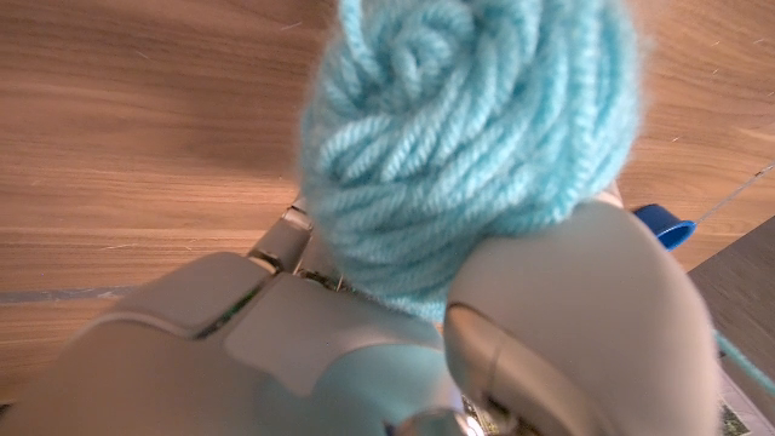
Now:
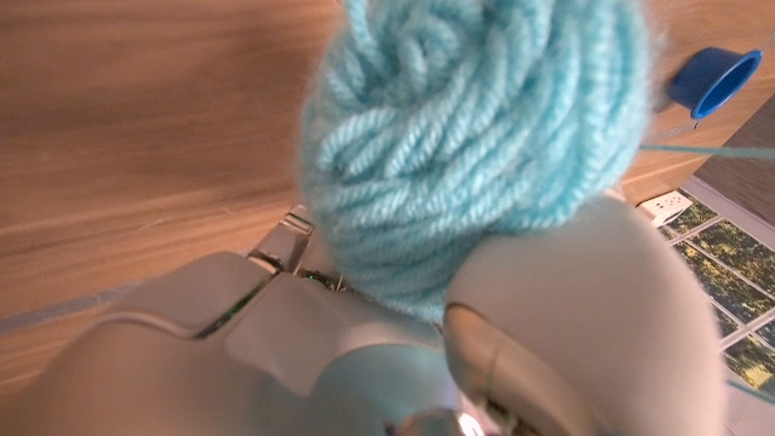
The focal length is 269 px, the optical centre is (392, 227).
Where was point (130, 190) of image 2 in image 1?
[102, 218]
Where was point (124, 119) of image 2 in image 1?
[111, 168]
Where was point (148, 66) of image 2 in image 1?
[141, 137]
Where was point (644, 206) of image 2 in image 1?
hidden
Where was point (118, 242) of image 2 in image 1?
[79, 255]
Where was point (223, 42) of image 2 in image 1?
[210, 132]
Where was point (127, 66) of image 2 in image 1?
[124, 134]
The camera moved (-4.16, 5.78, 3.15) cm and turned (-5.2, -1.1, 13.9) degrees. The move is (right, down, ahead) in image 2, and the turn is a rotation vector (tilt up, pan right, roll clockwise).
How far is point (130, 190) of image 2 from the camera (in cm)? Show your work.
In image 1: (102, 218)
Lens distortion: small
Without the rotation = (102, 218) rotated by (5.2, 1.1, -13.9) degrees = (117, 262)
Disparity in y = 262 - 190 = 72 px
Pixels from centre = 262 - 227 = 35 px
Depth = (focal length * move down - pixels from centre * move ahead) / disparity = (269 * 5.78 - 35 * 3.15) / 72 = (1554.82 - 110.25) / 72 = 1444.57 / 72 = 20.1 cm
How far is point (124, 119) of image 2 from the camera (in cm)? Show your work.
In image 1: (111, 168)
Lens distortion: small, but non-square pixels can throw off triangulation
Depth ≈ 17.6 cm
